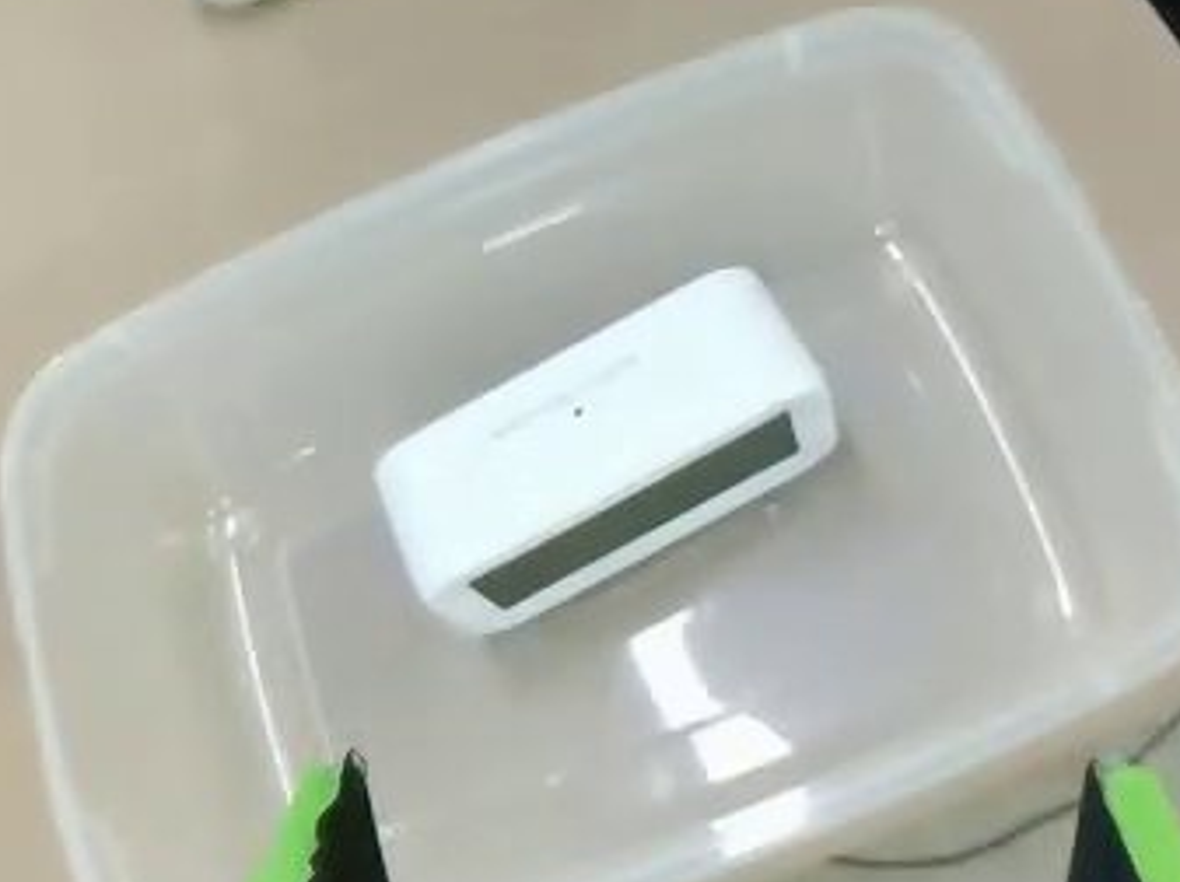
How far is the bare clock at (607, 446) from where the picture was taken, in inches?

14.2 inches

